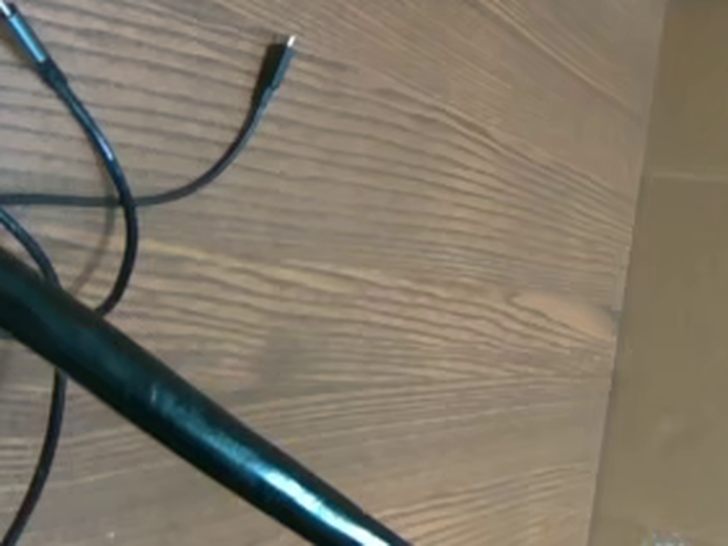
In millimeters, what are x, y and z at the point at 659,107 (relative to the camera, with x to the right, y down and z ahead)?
(325, -185, 901)

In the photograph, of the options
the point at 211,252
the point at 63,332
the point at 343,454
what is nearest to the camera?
the point at 63,332

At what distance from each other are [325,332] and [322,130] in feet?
0.395

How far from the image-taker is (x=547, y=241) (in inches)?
29.26

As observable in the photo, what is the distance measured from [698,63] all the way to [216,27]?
625 millimetres

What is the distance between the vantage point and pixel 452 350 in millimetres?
639

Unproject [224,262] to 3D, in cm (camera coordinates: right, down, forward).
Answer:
(-7.0, -0.5, 46.1)

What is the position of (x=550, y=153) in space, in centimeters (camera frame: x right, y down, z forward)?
(16.3, -10.5, 72.9)

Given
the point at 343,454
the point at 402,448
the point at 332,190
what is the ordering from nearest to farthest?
the point at 332,190, the point at 343,454, the point at 402,448

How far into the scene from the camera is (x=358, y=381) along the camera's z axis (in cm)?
55.6

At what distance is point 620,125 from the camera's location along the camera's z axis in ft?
2.757

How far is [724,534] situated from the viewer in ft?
2.637

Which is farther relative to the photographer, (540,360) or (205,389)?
(540,360)

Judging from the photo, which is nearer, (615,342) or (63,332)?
(63,332)

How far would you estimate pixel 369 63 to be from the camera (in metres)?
0.531

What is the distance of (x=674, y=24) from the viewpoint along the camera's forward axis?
902mm

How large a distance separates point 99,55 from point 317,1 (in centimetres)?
14.2

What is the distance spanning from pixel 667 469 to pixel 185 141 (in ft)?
2.097

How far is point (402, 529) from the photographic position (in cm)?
61.5

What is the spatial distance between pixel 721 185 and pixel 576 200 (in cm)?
19.3

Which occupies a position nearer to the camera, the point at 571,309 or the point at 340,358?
the point at 340,358

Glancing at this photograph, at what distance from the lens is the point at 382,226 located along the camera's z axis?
0.559m

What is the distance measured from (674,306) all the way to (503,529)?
0.312 metres
